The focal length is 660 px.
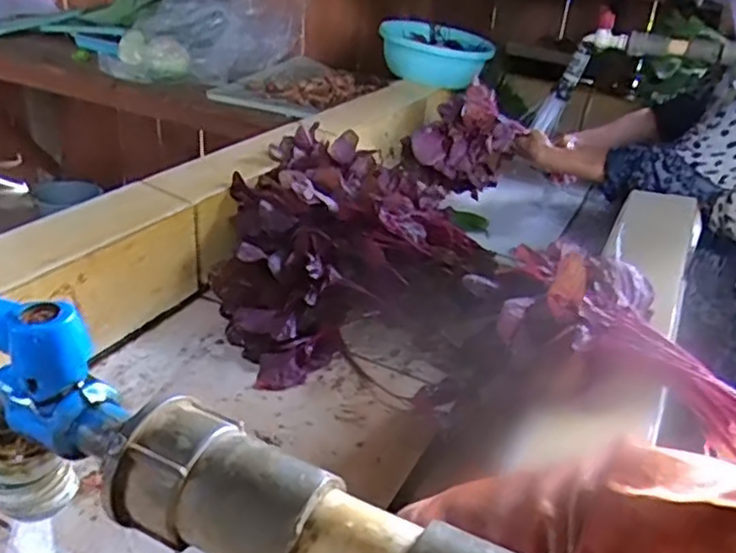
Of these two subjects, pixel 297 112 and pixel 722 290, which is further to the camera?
pixel 297 112

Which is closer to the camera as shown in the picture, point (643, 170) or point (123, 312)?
point (123, 312)

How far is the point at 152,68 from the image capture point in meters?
1.749

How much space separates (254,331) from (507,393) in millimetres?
338

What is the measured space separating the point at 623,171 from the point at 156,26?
1.351 metres

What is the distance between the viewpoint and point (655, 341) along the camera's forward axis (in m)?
0.580

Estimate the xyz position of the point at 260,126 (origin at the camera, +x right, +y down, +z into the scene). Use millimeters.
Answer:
(-270, -377, 1657)

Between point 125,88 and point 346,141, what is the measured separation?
1072 millimetres

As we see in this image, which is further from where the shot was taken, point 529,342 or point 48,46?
point 48,46

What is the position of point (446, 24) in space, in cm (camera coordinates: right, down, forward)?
(20.6, -66.2, 172.4)

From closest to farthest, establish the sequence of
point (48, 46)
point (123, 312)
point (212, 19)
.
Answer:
point (123, 312) < point (212, 19) < point (48, 46)

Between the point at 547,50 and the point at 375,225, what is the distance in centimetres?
118.6

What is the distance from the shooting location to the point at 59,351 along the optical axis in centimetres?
20.6

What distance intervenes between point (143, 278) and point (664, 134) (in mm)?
1105

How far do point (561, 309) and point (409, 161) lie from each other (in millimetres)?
695

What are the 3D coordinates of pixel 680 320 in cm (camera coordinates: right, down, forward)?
(57.5, 8.2, 120.9)

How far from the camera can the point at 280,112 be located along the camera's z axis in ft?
5.353

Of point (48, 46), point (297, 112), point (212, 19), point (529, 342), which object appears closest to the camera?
point (529, 342)

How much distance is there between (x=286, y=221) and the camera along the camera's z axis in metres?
0.921

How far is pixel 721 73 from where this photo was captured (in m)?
1.202

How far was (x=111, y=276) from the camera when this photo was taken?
77.6 centimetres

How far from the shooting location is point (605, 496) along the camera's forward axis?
0.287m

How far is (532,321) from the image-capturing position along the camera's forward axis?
1.899 feet
